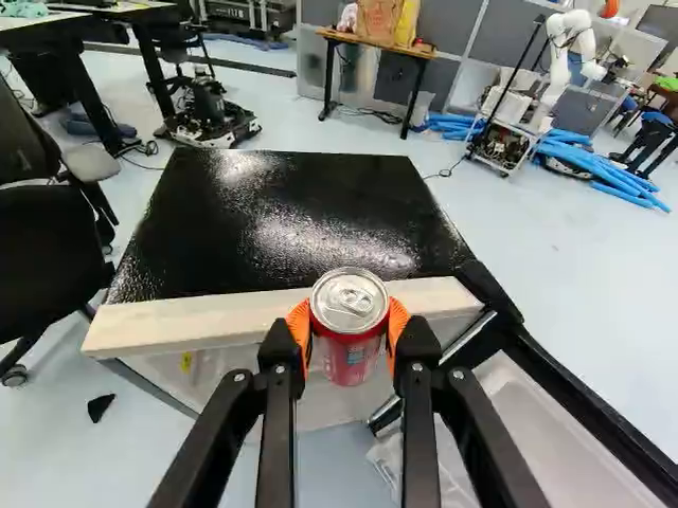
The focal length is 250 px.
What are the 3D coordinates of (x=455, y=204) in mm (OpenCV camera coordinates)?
(850, -466, 2026)

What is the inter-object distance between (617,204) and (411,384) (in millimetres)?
3613

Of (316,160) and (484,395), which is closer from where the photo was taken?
(484,395)

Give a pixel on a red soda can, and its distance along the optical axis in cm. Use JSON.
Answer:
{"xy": [350, 356], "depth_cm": 18.3}

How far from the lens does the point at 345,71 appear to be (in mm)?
2873

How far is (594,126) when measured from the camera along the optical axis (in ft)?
9.279

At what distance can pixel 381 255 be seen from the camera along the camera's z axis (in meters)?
0.358

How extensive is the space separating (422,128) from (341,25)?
4.103ft

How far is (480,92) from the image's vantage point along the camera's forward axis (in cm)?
275.1

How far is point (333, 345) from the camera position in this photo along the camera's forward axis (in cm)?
17.5

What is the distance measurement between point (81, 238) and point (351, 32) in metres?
2.694

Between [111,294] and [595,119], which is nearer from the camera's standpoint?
[111,294]

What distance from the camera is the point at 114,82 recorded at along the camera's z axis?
264.6 centimetres

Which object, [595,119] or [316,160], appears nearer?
[316,160]

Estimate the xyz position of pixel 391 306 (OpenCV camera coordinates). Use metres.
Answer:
(0.030, 0.030, 0.177)

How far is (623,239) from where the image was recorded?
2051 mm

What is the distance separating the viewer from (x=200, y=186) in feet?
1.328

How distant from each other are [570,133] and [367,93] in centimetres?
238.8
